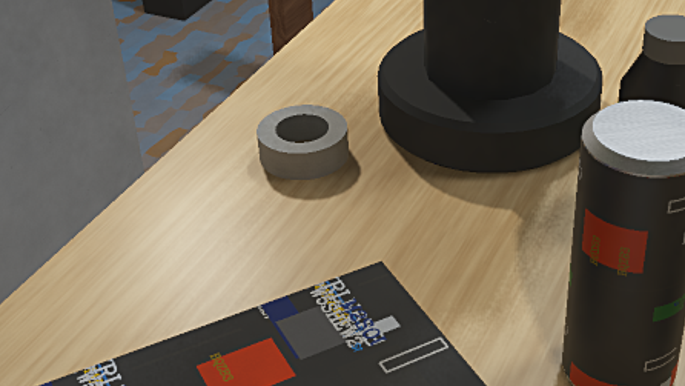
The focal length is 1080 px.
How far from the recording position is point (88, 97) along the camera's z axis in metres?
1.131

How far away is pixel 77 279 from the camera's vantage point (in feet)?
1.904

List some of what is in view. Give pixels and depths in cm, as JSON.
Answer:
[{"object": "can", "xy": [635, 248], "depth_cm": 42.7}]

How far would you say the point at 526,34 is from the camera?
616 mm

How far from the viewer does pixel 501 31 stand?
24.05 inches

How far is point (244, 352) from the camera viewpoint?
50.6 cm

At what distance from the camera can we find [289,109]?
0.671 metres

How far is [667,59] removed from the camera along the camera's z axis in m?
0.529

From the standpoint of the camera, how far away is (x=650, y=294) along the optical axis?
0.440m
